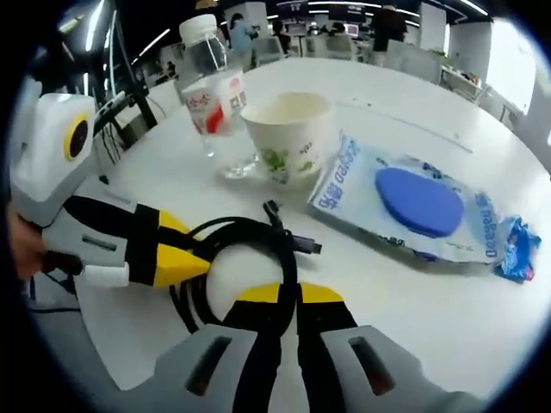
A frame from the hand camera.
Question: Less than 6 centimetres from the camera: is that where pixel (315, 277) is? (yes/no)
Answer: No

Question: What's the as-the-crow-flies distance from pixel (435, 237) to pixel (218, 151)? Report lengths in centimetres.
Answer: Approx. 21.2 centimetres

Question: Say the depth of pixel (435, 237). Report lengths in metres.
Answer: Approx. 0.116 metres

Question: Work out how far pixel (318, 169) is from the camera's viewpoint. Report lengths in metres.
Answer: Approx. 0.164 metres

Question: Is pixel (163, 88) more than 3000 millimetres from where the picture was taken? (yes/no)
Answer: No

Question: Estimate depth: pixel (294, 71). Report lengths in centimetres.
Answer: Approx. 50.9 centimetres

